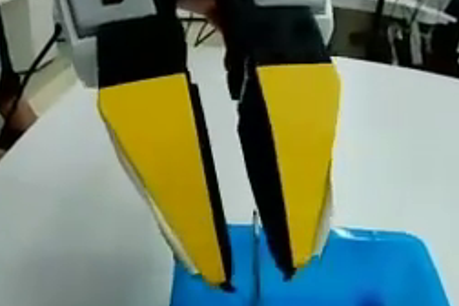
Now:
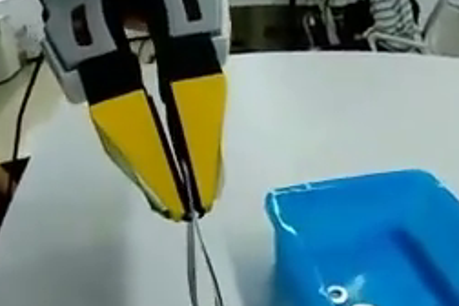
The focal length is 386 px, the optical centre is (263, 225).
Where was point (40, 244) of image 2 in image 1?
out of view
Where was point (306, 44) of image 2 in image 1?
[389, 58]
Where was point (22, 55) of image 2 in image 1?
hidden
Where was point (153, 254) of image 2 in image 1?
[86, 263]
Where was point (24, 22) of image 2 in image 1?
out of view
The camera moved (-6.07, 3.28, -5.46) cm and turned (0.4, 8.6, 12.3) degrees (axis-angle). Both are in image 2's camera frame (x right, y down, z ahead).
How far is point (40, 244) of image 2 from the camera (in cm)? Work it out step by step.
In image 1: out of view, so can't triangulate
Estimated depth ≈ 26.8 cm
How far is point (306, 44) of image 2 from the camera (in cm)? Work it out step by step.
In image 1: (389, 58)
Lens distortion: too large to triangulate
Estimated depth ≈ 224.4 cm
